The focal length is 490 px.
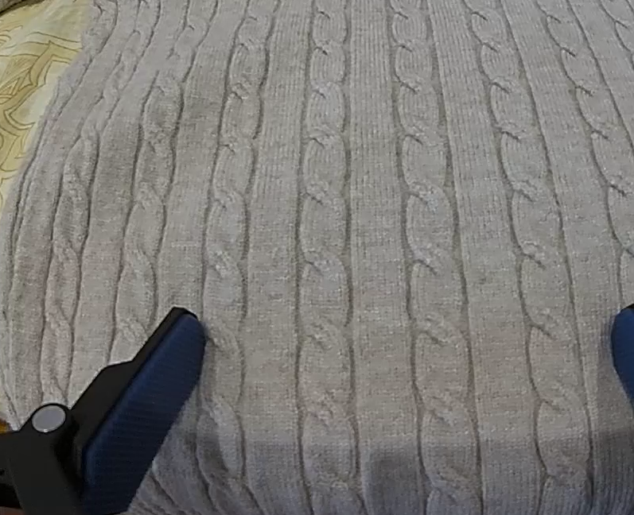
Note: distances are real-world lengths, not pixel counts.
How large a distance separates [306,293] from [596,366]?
0.234ft

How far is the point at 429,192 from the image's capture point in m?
0.123

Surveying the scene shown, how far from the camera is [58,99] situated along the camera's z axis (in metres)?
0.154

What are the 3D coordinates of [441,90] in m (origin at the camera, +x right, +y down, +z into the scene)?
(0.037, -0.049, 0.136)

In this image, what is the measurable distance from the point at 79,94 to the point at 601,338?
179 mm

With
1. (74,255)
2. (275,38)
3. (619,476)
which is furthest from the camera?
(275,38)

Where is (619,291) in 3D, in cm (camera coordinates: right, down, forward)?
(7.3, 1.1, 10.4)

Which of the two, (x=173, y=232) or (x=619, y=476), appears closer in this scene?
(x=619, y=476)

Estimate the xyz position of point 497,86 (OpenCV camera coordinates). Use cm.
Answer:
(5.4, -5.2, 13.5)

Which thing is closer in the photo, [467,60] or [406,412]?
[406,412]

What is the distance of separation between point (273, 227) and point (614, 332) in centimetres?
8.8

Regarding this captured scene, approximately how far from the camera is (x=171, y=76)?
0.152 m

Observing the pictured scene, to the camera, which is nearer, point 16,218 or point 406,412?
point 406,412

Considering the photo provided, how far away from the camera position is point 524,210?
117 millimetres

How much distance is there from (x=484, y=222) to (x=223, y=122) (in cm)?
8.2

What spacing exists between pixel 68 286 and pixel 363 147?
9.3 cm

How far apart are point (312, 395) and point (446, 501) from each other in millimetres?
39

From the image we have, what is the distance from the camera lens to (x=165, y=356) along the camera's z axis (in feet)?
0.332

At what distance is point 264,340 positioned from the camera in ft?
0.382

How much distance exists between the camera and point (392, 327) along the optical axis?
112 millimetres

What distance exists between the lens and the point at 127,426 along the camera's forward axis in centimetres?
8.4

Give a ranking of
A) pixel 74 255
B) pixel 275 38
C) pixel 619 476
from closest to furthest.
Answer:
pixel 619 476
pixel 74 255
pixel 275 38

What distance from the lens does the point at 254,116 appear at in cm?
14.3
